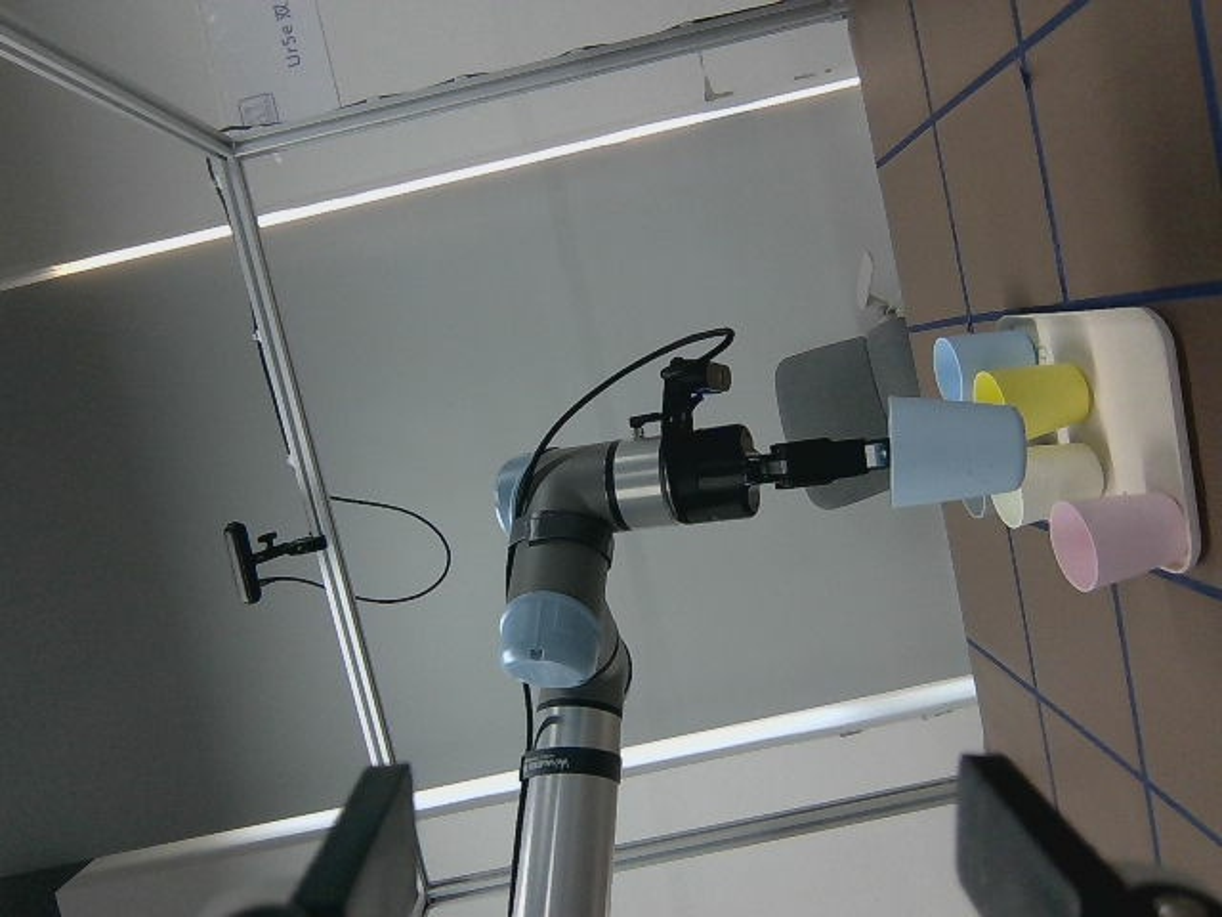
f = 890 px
Tell me if the cup at column 957, row 449 is wider than 21 centimeters. No.
How much distance separates the camera from the cup at column 957, row 449? Measure in cm. 64.6
